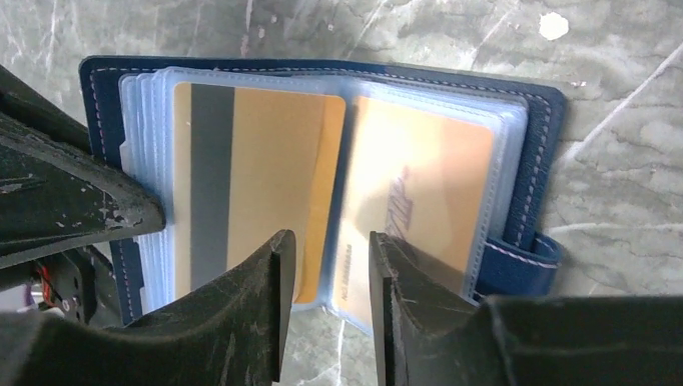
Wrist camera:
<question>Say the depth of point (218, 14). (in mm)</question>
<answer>About 192 mm.</answer>
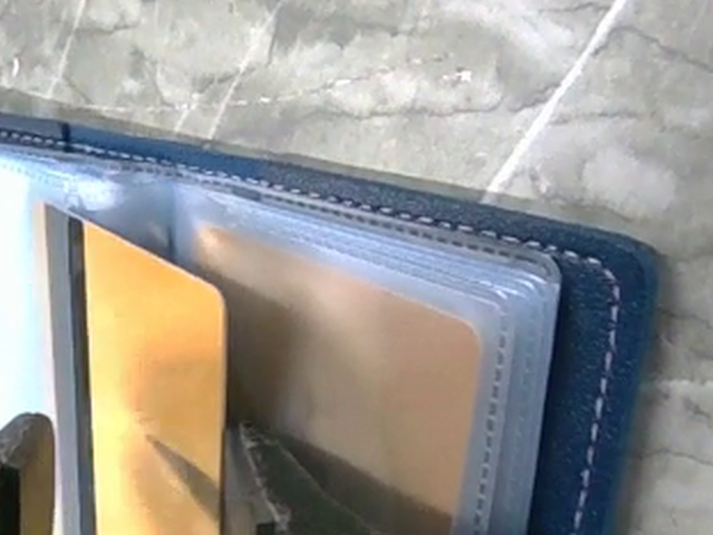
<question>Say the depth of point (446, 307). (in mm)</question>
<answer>About 126 mm.</answer>
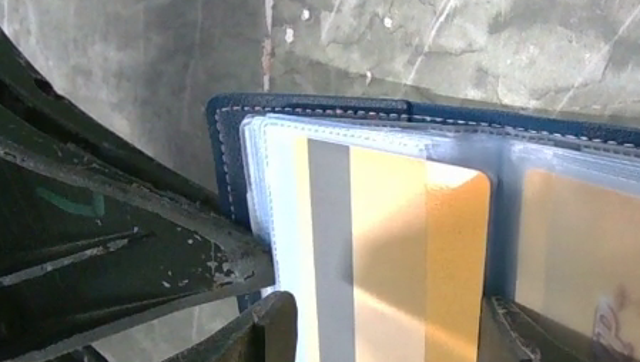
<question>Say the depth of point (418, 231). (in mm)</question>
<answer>About 139 mm.</answer>
